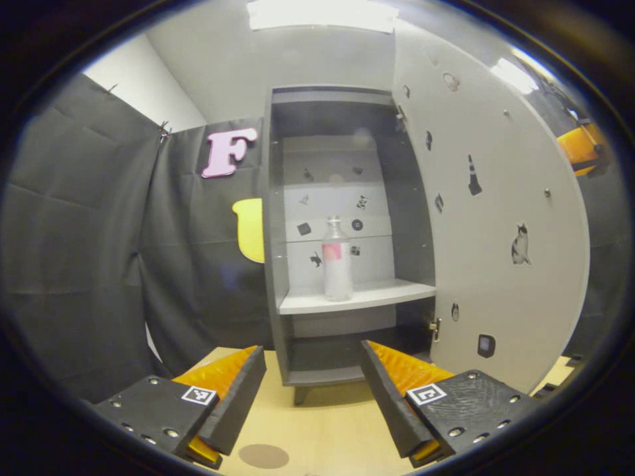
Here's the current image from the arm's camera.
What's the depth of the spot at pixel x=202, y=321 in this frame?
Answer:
89.7 cm
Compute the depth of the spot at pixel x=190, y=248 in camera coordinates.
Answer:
93.9 cm
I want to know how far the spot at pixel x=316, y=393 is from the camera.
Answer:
47.7 cm
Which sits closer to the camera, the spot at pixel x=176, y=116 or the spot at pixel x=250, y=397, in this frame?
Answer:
the spot at pixel x=250, y=397
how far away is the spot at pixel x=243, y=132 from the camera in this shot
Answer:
113.3 cm
